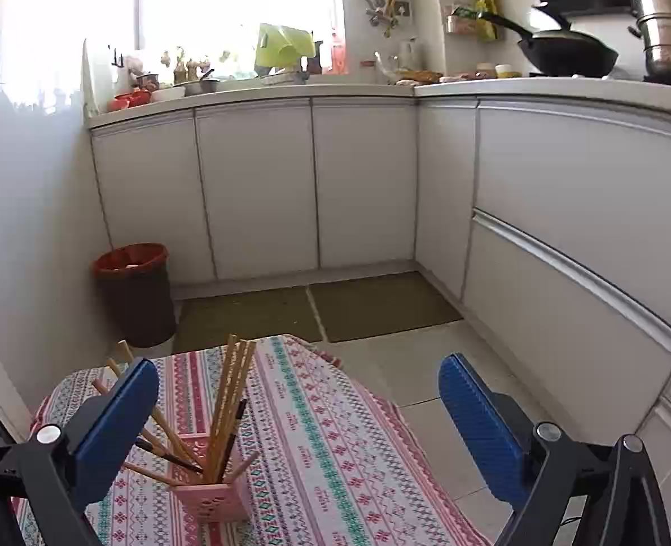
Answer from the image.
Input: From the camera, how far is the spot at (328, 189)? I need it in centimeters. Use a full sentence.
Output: Seen from the camera, the spot at (328, 189) lies at a depth of 123.8 centimeters.
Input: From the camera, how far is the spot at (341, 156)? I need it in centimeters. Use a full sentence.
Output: Seen from the camera, the spot at (341, 156) lies at a depth of 119.7 centimeters.
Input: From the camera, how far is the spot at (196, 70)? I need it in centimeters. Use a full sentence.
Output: Seen from the camera, the spot at (196, 70) lies at a depth of 141.7 centimeters.
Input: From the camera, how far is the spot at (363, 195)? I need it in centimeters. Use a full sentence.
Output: Seen from the camera, the spot at (363, 195) lies at a depth of 127.6 centimeters.
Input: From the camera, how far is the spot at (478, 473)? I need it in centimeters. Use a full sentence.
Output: Seen from the camera, the spot at (478, 473) lies at a depth of 62.5 centimeters.
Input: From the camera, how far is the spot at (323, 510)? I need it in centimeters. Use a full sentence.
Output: Seen from the camera, the spot at (323, 510) lies at a depth of 35.0 centimeters.
